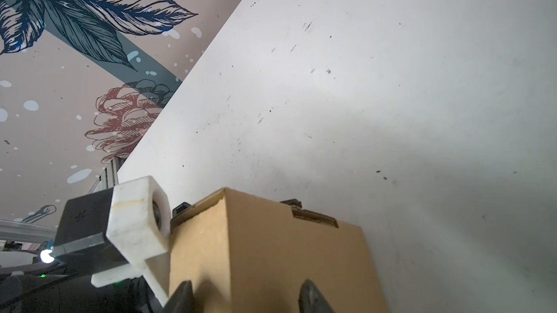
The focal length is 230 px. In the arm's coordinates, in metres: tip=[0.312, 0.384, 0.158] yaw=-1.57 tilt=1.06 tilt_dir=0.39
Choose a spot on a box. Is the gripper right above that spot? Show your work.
Box: at (232, 261)
Spot straight below the gripper: (248, 293)
Offset right in the image ≈ 0.001 m
Offset up in the image ≈ 0.011 m
Image right, in the arm's axes = (cos(yaw), sin(yaw)) = (cos(-1.57), sin(-1.57)) = (0.001, -1.000)
Image up, in the arm's axes = (-sin(yaw), cos(yaw)) = (1.000, 0.001)
Move = offset right × image right + offset up × image up = 0.001 × (0.001, -1.000) + 0.011 × (1.000, 0.001) = (0.011, -0.001) m
Goal = tip + move = (0.312, 0.384) + (0.011, -0.001) = (0.323, 0.383) m
Distance to move = √(0.011² + (-0.001)²) = 0.011 m
Lined up (within 0.02 m)? 0.011 < 0.02, so yes
